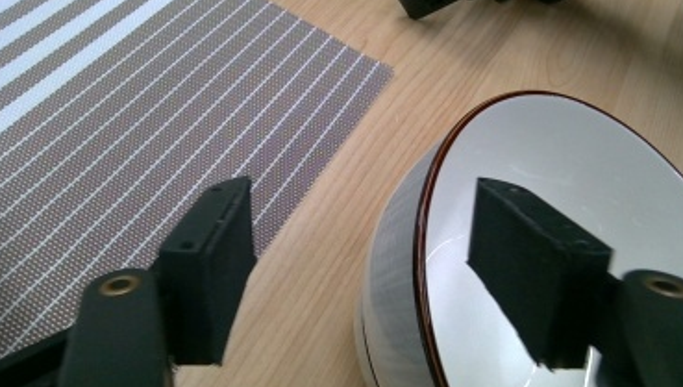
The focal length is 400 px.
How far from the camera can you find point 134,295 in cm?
6.2

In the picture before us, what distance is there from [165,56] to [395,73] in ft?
0.486

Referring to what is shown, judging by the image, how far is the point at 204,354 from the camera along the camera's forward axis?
0.073m

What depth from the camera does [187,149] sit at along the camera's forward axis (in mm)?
219

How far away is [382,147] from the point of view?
0.244 metres

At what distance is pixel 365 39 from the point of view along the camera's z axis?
27.8 cm

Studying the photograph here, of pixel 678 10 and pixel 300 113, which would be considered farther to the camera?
pixel 678 10

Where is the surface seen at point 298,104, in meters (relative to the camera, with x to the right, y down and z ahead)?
(-0.026, -0.055, 0.245)

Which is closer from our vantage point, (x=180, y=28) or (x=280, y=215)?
(x=280, y=215)

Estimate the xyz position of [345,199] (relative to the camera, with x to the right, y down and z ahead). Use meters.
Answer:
(0.002, 0.003, 0.225)

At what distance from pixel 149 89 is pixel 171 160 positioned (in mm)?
50

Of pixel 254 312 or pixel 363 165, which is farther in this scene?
pixel 363 165

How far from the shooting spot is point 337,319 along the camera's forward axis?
7.81 inches

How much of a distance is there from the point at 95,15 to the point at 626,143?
0.289 meters

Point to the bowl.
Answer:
(583, 191)

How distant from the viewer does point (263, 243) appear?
206 mm

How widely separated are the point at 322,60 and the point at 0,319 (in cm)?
21.9

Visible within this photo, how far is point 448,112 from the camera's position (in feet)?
0.868
